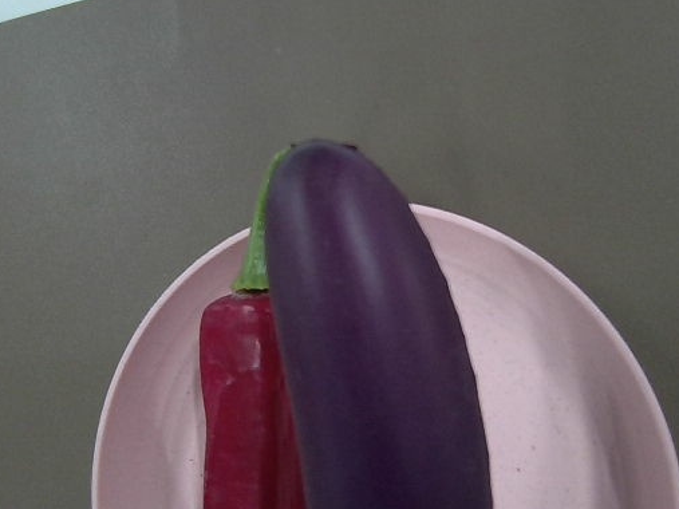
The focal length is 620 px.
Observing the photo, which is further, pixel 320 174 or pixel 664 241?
pixel 664 241

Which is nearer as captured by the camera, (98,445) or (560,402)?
(560,402)

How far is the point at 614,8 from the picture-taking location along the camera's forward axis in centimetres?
22.6

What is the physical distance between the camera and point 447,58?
24.3 centimetres

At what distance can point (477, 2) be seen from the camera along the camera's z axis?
0.242 m

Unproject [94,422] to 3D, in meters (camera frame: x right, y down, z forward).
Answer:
(-0.107, 0.074, 0.272)

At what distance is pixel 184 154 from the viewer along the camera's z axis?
10.78 inches

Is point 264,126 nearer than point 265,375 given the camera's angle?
No

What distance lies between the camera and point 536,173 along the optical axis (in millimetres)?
227

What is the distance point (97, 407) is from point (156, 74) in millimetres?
150

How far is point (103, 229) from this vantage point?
0.282 metres

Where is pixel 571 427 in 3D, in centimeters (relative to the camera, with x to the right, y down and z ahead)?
(7.8, 5.8, 20.4)

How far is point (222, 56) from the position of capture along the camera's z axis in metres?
0.274

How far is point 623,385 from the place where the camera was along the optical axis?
18.6 cm

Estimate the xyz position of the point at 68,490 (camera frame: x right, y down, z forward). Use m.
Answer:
(-0.119, 0.104, 0.272)

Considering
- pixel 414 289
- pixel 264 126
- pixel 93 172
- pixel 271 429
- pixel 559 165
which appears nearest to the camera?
pixel 414 289

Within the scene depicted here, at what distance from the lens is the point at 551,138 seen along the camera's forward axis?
0.744ft

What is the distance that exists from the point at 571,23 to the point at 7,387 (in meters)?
0.286

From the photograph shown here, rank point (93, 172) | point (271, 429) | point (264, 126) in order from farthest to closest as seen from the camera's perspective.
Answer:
1. point (93, 172)
2. point (264, 126)
3. point (271, 429)

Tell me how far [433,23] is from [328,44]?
0.142ft

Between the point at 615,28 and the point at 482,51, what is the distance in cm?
4.7

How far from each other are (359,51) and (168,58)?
89 millimetres

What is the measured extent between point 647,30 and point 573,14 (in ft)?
0.087
